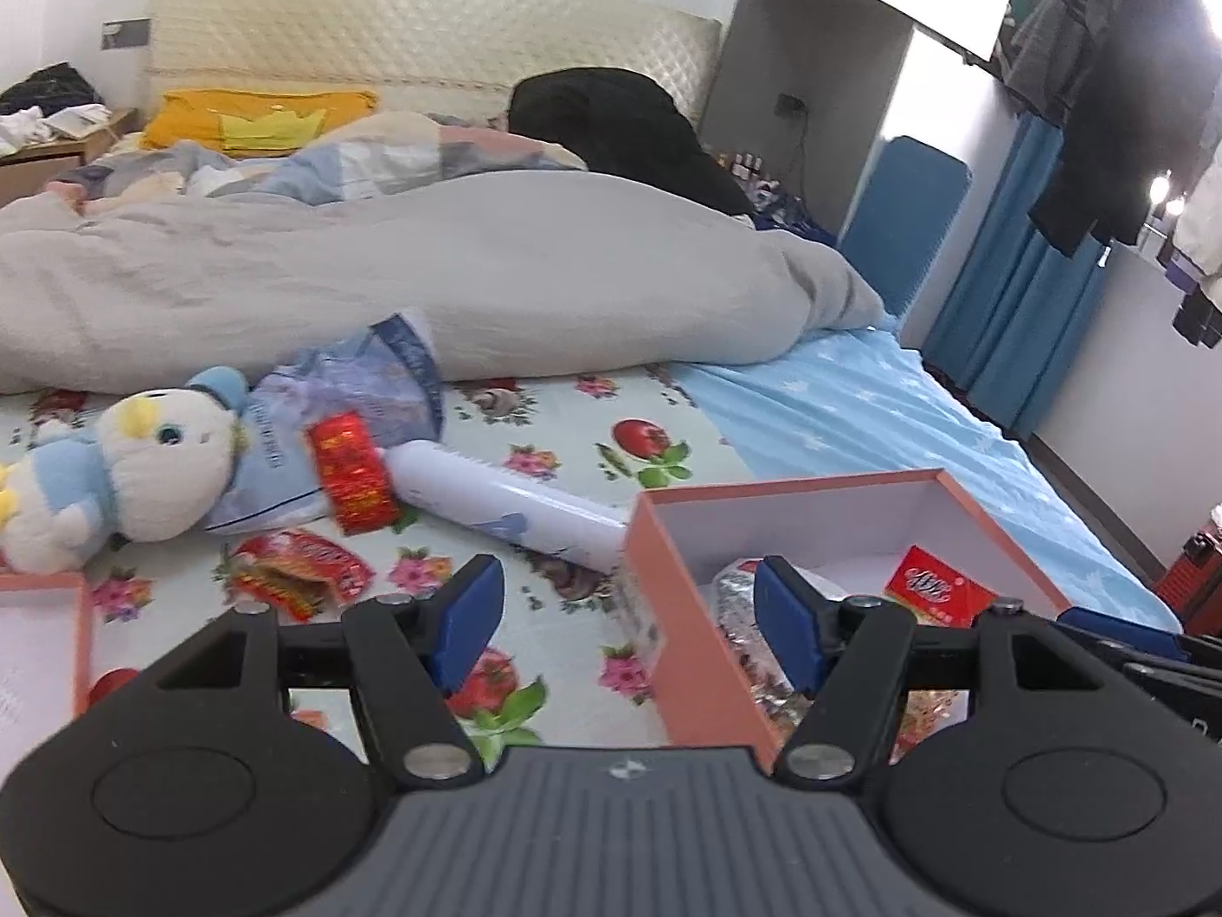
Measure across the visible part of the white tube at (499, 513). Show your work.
Real size ≈ 5.7 cm
Edge pixels: (491, 536), (514, 473)
Apparent size = √((514 - 491)² + (536 - 473)²) = 67 px
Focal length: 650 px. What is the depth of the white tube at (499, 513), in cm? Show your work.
Depth = focal length × real size / apparent size = 650 × 5.7 / 67 = 55.3 cm
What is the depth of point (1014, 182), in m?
2.076
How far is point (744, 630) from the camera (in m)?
0.461
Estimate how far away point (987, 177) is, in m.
2.100
